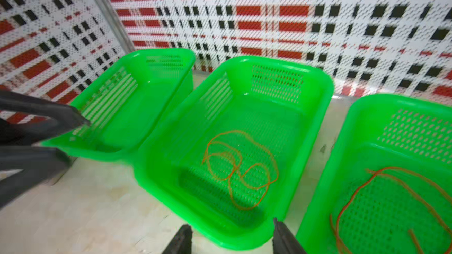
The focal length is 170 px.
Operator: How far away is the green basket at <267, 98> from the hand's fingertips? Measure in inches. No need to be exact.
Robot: about 17 inches
